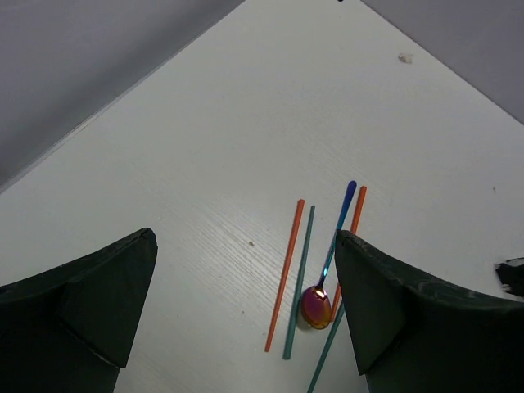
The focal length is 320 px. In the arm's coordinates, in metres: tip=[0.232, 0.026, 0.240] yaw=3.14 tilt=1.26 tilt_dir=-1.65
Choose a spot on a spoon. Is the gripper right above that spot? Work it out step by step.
Spoon: pixel (315, 306)
Spot straight below the gripper: (200, 286)
Error right in the image ~ 0.128 m
Error up in the image ~ -0.021 m
Image right, in the arm's axes = (cos(yaw), sin(yaw)) = (cos(3.14), sin(3.14)) = (-1.000, 0.002)
Image up, in the arm's axes = (-sin(yaw), cos(yaw)) = (-0.002, -1.000)
Move = error right * image right + error up * image up = 0.128 * (-1.000, 0.002) + (-0.021) * (-0.002, -1.000) = (-0.128, 0.021) m
Goal = tip + move = (0.232, 0.026) + (-0.128, 0.021) = (0.104, 0.047) m
Length of the move = sqrt((-0.128)**2 + 0.021**2) = 0.130 m
Lined up (within 0.02 m)? 0.130 >= 0.02, so no
